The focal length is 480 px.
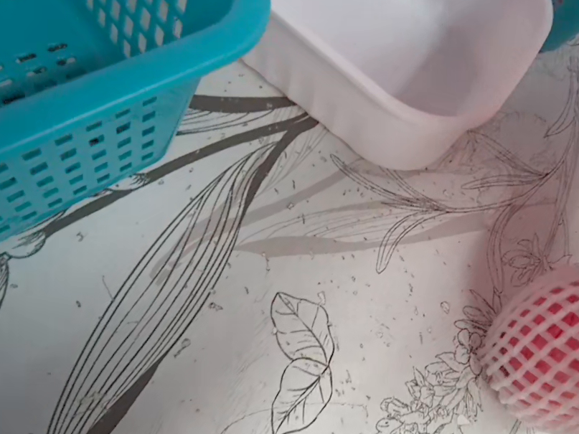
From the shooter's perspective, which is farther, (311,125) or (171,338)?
(311,125)

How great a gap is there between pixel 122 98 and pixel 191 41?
0.030 m

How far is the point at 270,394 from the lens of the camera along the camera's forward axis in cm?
22.7

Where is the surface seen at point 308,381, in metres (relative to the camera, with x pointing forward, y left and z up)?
(0.232, -0.010, -0.075)

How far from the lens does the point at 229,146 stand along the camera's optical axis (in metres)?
0.280

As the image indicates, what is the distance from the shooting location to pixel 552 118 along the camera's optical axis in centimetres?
32.8

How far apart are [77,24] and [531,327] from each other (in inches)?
10.88

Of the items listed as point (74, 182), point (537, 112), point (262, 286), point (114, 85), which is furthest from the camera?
point (537, 112)

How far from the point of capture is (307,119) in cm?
29.6

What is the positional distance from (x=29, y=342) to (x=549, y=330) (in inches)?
8.93

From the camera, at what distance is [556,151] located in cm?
31.6

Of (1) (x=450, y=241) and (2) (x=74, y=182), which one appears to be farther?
(1) (x=450, y=241)

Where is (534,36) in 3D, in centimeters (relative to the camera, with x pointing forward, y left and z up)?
(27.5, -14.7, 10.2)

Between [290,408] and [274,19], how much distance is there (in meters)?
0.172

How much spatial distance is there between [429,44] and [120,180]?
0.712ft

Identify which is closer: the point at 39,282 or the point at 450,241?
the point at 39,282

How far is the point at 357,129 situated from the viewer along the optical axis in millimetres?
262

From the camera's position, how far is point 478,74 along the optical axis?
1.058ft

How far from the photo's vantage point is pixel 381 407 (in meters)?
0.230

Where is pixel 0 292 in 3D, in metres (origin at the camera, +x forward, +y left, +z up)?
(0.235, 0.119, -0.031)

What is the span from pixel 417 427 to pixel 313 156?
0.151 metres

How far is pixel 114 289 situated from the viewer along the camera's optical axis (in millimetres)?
240

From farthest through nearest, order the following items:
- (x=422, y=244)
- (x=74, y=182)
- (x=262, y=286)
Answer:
1. (x=422, y=244)
2. (x=262, y=286)
3. (x=74, y=182)
